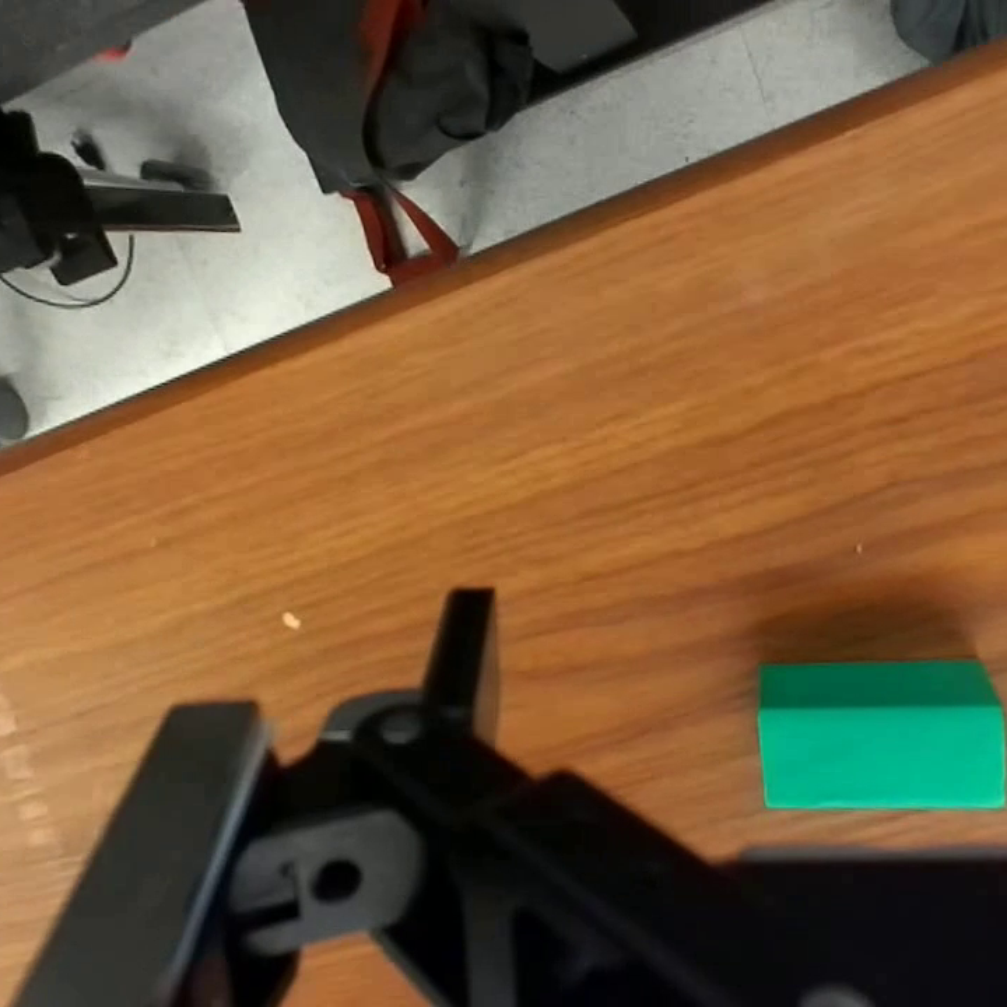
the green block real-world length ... 61 mm.
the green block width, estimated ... 38 mm.
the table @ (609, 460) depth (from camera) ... 281 mm.
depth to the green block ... 263 mm.
